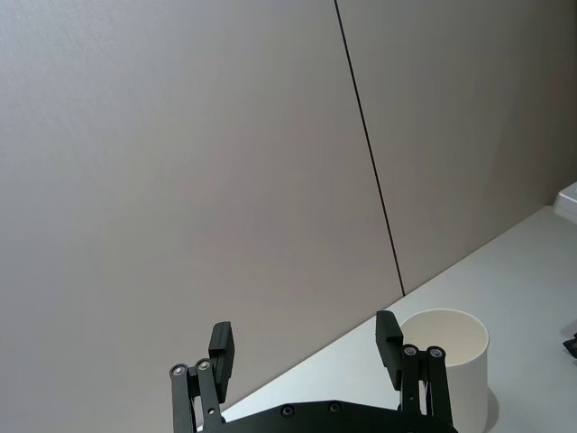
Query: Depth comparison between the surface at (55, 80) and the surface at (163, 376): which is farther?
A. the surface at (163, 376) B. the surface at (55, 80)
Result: A
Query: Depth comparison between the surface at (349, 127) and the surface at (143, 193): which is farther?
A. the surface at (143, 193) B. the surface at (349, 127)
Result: B
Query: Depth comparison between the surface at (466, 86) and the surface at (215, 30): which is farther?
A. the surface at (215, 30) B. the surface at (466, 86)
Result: B
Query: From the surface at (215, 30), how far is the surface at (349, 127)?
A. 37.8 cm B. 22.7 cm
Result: B
